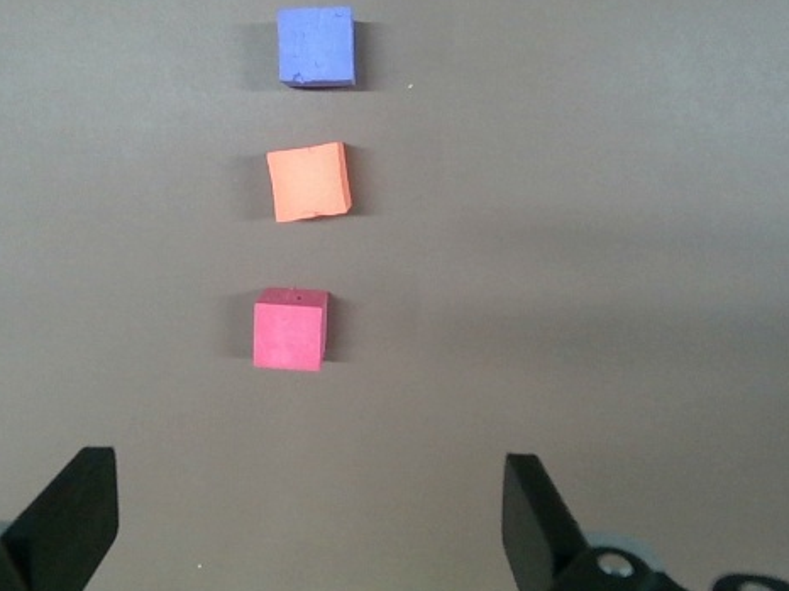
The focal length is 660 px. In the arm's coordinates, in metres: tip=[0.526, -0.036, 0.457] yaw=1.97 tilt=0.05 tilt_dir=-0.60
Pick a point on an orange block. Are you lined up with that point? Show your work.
Orange block: at (310, 188)
Spot straight below the gripper: (361, 253)
Gap right in the image ≈ -0.040 m
Gap up in the image ≈ 0.064 m
Image right, in the arm's axes = (cos(yaw), sin(yaw)) = (cos(1.97), sin(1.97)) = (-0.389, 0.921)
Image up, in the arm's axes = (-sin(yaw), cos(yaw)) = (-0.921, -0.389)
Move = gap right × image right + gap up × image up = -0.040 × (-0.389, 0.921) + 0.064 × (-0.921, -0.389) = (-0.043, -0.062) m
New position = tip + move = (0.526, -0.036) + (-0.043, -0.062) = (0.483, -0.098) m
Length of the move = √((-0.043)² + (-0.062)²) = 0.075 m
Lined up (within 0.02 m)? 0.075 ≥ 0.02, so no
